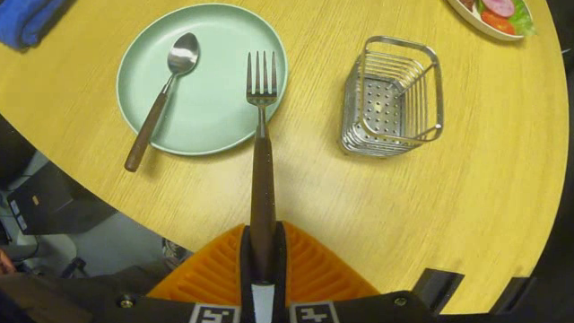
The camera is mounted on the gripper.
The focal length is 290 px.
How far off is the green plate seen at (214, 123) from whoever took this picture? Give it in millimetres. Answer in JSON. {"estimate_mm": 322}
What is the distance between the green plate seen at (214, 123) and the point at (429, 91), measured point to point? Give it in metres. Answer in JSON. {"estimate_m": 0.267}
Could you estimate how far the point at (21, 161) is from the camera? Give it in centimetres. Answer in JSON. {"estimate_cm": 98.9}
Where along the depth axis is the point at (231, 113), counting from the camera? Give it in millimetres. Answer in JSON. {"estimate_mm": 324}
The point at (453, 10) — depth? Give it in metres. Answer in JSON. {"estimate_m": 0.362}
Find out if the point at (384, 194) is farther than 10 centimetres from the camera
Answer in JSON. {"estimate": true}
